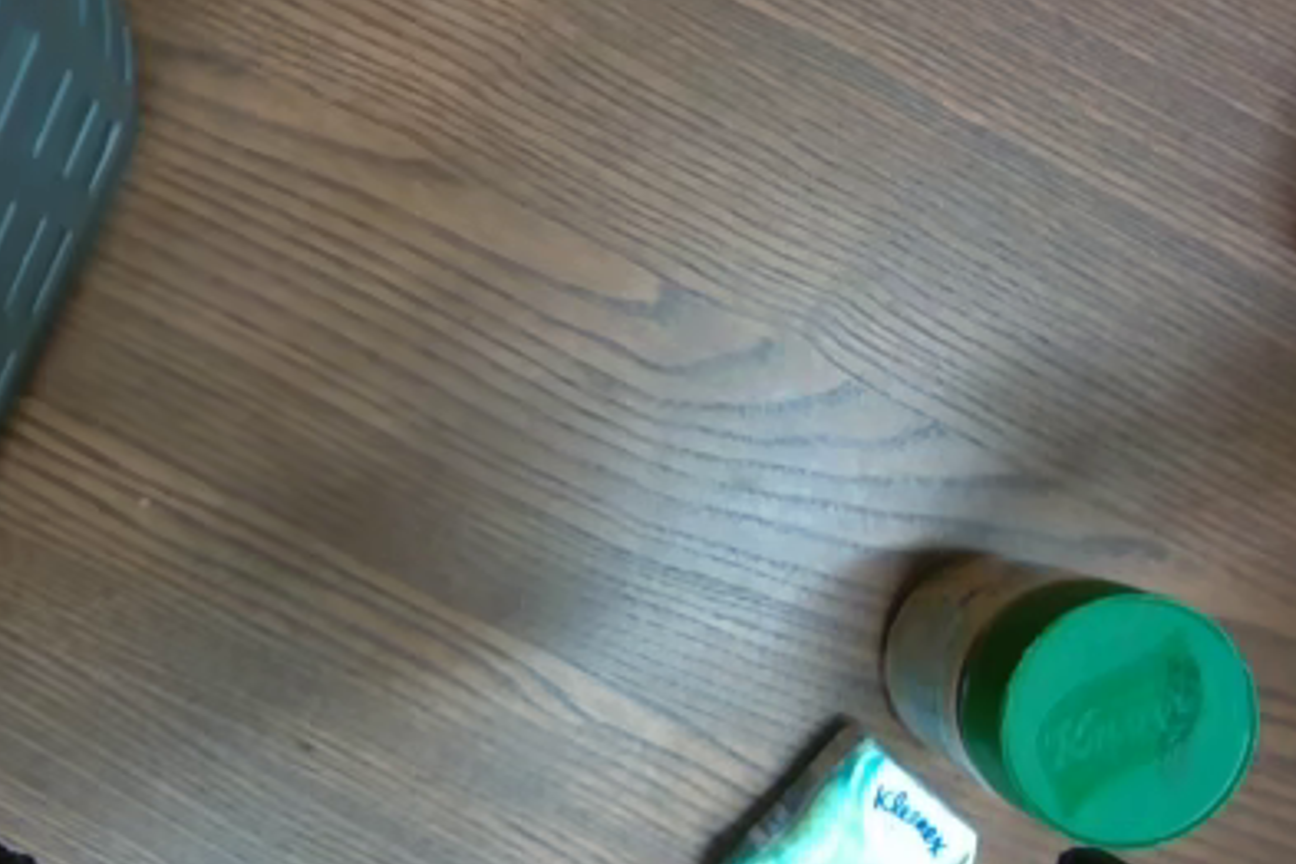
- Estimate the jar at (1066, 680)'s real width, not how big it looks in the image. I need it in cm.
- approximately 6.0 centimeters
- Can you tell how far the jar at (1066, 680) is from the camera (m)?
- approximately 0.263 meters
